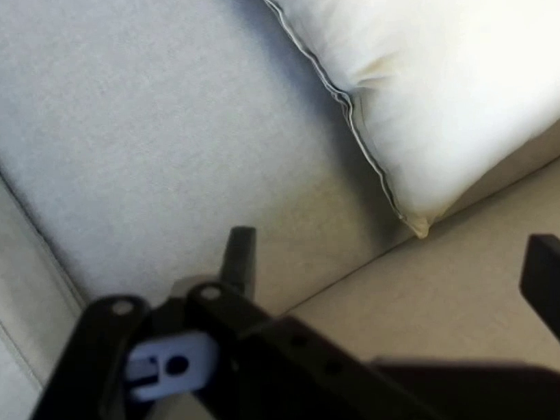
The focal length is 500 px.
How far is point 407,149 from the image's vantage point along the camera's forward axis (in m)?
0.467

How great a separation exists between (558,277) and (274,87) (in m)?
0.405

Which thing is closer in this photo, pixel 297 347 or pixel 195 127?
pixel 297 347

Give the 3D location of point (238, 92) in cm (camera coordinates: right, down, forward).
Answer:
(-4.1, -11.7, 50.0)

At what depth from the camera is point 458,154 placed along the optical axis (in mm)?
470

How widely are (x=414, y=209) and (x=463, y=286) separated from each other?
0.287 feet

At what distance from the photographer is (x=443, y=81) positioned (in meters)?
0.440

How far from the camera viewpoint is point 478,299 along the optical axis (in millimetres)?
458

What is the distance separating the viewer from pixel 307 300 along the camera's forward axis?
548 mm

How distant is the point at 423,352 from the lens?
0.418m

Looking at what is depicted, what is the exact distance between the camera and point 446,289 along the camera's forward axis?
486 mm

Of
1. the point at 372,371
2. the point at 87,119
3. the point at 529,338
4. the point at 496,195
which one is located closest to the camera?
the point at 372,371

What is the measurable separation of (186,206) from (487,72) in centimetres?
31.0

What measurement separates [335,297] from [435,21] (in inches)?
11.26

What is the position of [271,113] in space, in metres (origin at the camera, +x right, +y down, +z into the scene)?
(-0.009, -0.099, 0.511)

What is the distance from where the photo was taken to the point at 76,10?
1.518 feet

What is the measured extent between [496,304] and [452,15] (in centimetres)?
25.5

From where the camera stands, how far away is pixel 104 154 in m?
0.484

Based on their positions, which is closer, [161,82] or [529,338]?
[529,338]

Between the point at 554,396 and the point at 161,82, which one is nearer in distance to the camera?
the point at 554,396

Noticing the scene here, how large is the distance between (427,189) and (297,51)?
190mm

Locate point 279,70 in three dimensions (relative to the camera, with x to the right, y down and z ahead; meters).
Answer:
(-0.001, -0.141, 0.507)

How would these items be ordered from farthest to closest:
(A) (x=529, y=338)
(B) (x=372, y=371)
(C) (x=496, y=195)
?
(C) (x=496, y=195) > (A) (x=529, y=338) > (B) (x=372, y=371)
